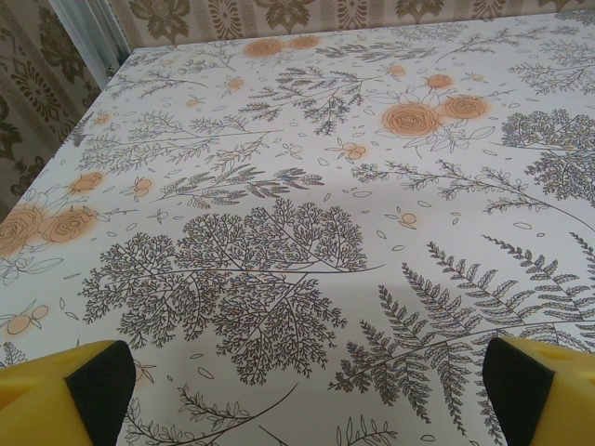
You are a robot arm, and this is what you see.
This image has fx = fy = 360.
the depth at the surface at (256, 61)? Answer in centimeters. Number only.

34.2

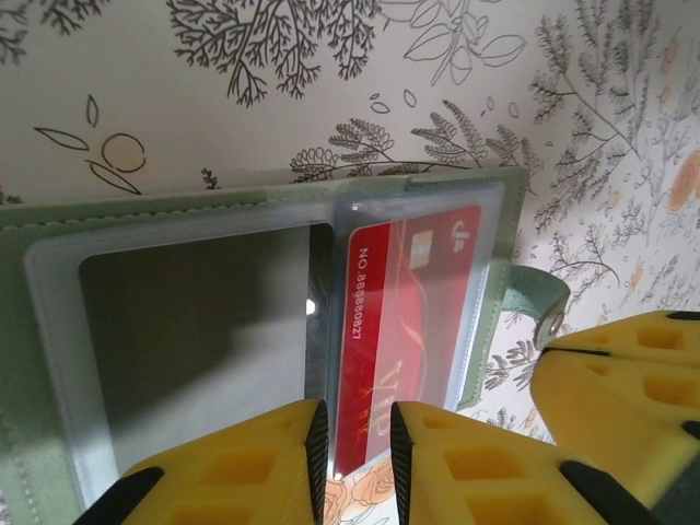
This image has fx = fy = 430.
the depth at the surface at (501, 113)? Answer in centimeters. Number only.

13.9

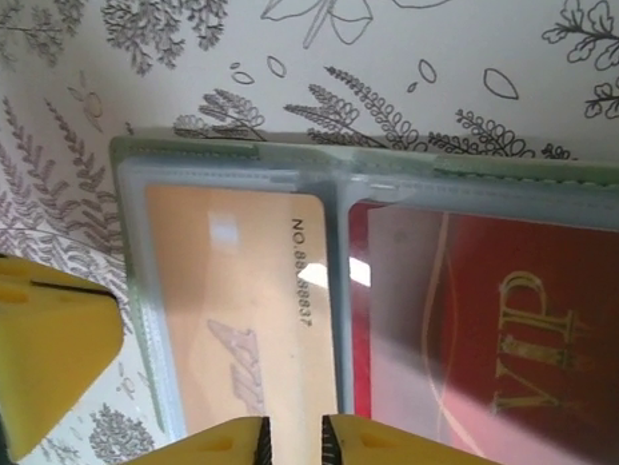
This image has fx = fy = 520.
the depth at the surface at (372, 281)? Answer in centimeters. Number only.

11.0

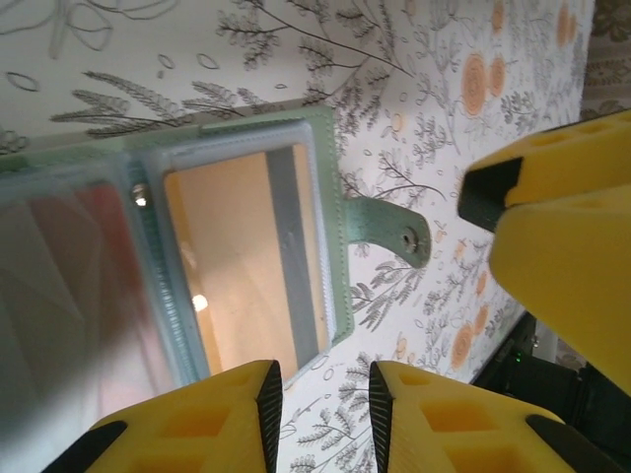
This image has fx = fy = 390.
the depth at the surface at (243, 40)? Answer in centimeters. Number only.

12.2

